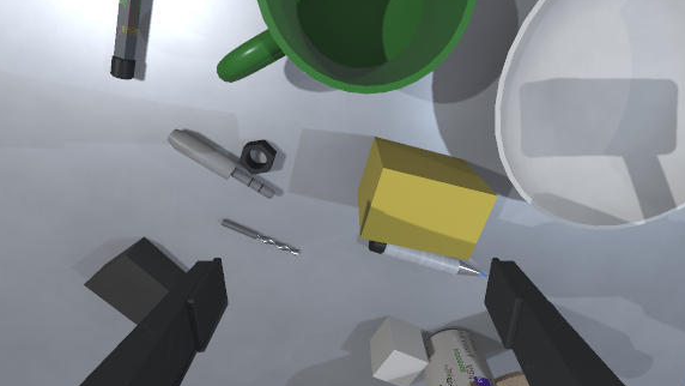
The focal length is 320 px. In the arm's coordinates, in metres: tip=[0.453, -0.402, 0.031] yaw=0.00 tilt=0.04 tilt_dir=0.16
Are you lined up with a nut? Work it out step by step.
Nut: pixel (254, 164)
Where the gripper would land: (352, 148)
Offset right in the image ~ -0.064 m
Offset up in the image ~ -0.010 m
Image right, in the arm's axes = (cos(yaw), sin(yaw)) = (cos(0.00), sin(0.00)) = (1.000, 0.000)
Image up, in the arm's axes = (-sin(yaw), cos(yaw)) = (0.000, 1.000)
Move = offset right * image right + offset up * image up = -0.064 * (1.000, 0.000) + (-0.010) * (0.000, 1.000) = (-0.064, -0.010) m
Target = tip + move = (0.453, -0.402) + (-0.064, -0.010) = (0.389, -0.412) m
Distance to move = sqrt((-0.064)**2 + (-0.010)**2) = 0.065 m
Lined up (within 0.02 m)? 0.065 >= 0.02, so no
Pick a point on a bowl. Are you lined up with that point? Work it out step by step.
Bowl: pixel (634, 76)
Where the gripper would land: (352, 148)
Offset right in the image ~ 0.183 m
Offset up in the image ~ 0.051 m
Image right, in the arm's axes = (cos(yaw), sin(yaw)) = (cos(0.00), sin(0.00)) = (1.000, 0.000)
Image up, in the arm's axes = (-sin(yaw), cos(yaw)) = (0.000, 1.000)
Move = offset right * image right + offset up * image up = 0.183 * (1.000, 0.000) + 0.051 * (0.000, 1.000) = (0.183, 0.051) m
Target = tip + move = (0.453, -0.402) + (0.183, 0.051) = (0.636, -0.351) m
Distance to move = sqrt(0.183**2 + 0.051**2) = 0.190 m
Lined up (within 0.02 m)? 0.190 >= 0.02, so no
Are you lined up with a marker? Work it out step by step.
Marker: pixel (425, 259)
Where the gripper would land: (352, 148)
Offset right in the image ~ 0.053 m
Offset up in the image ~ -0.082 m
Image right, in the arm's axes = (cos(yaw), sin(yaw)) = (cos(0.00), sin(0.00)) = (1.000, 0.000)
Image up, in the arm's axes = (-sin(yaw), cos(yaw)) = (0.000, 1.000)
Move = offset right * image right + offset up * image up = 0.053 * (1.000, 0.000) + (-0.082) * (0.000, 1.000) = (0.053, -0.082) m
Target = tip + move = (0.453, -0.402) + (0.053, -0.082) = (0.506, -0.484) m
Distance to move = sqrt(0.053**2 + (-0.082)**2) = 0.098 m
Lined up (within 0.02 m)? 0.098 >= 0.02, so no
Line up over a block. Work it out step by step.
Block: pixel (422, 200)
Where the gripper would land: (352, 148)
Offset right in the image ~ 0.036 m
Offset up in the image ~ -0.011 m
Image right, in the arm's axes = (cos(yaw), sin(yaw)) = (cos(0.00), sin(0.00)) = (1.000, 0.000)
Image up, in the arm's axes = (-sin(yaw), cos(yaw)) = (0.000, 1.000)
Move = offset right * image right + offset up * image up = 0.036 * (1.000, 0.000) + (-0.011) * (0.000, 1.000) = (0.036, -0.011) m
Target = tip + move = (0.453, -0.402) + (0.036, -0.011) = (0.489, -0.413) m
Distance to move = sqrt(0.036**2 + (-0.011)**2) = 0.038 m
Lined up already (within 0.02 m)? 0.038 >= 0.02, so no
